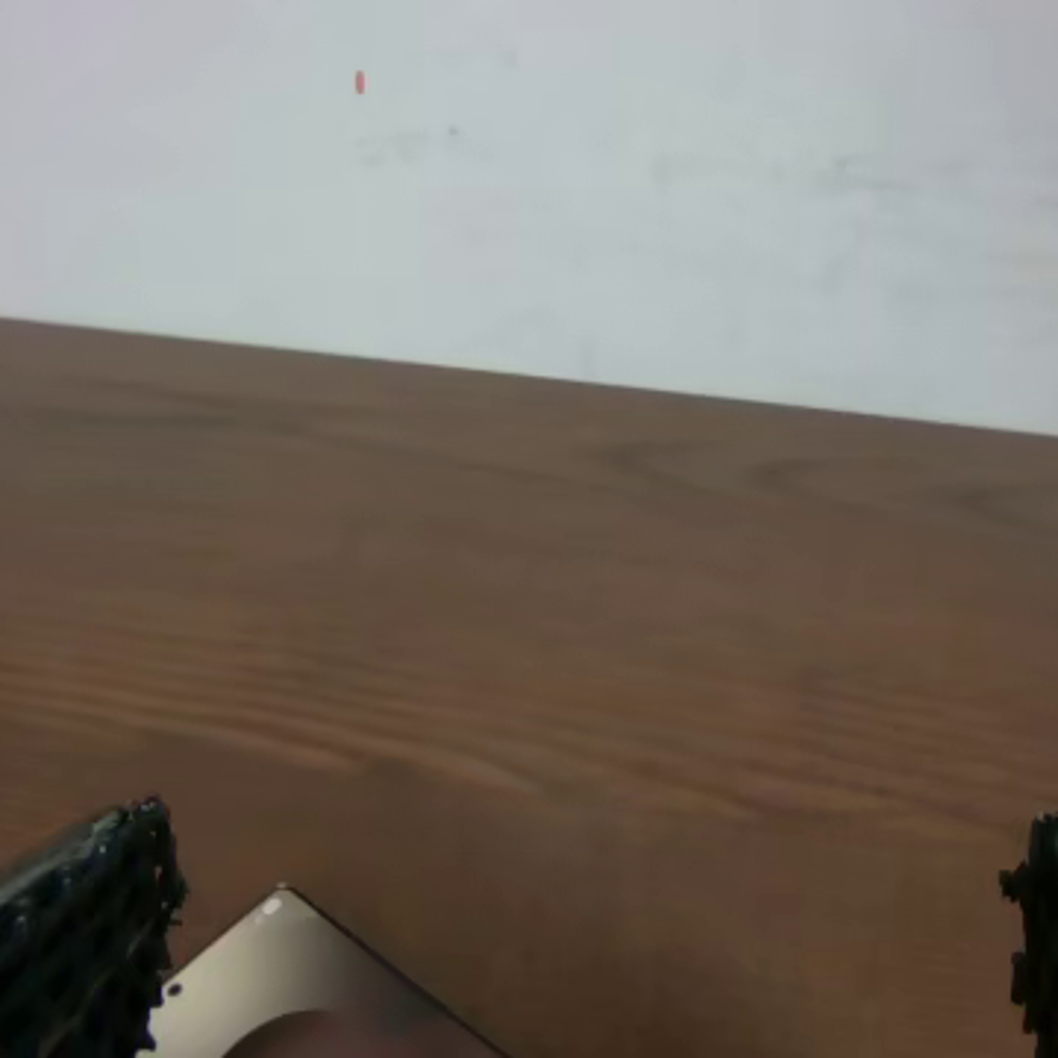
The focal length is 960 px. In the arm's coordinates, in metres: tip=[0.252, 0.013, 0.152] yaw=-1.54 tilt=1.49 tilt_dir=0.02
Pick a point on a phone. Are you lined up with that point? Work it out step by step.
Phone: pixel (301, 980)
Spot straight below the gripper: below the picture
Error right in the picture: about -0.067 m
Error up in the picture: about 0.086 m
Picture right, in the arm's axes = (cos(yaw), sin(yaw)) = (cos(-1.54), sin(-1.54)) = (0.031, -1.000)
Picture up, in the arm's axes = (-sin(yaw), cos(yaw)) = (1.000, 0.031)
Move = error right * picture right + error up * picture up = -0.067 * (0.031, -1.000) + 0.086 * (1.000, 0.031) = (0.084, 0.070) m
Goal = tip + move = (0.252, 0.013) + (0.084, 0.070) = (0.336, 0.083) m
Length of the move = sqrt(0.084^2 + 0.070^2) = 0.109 m
Lined up (within 0.02 m)? 0.109 >= 0.02, so no
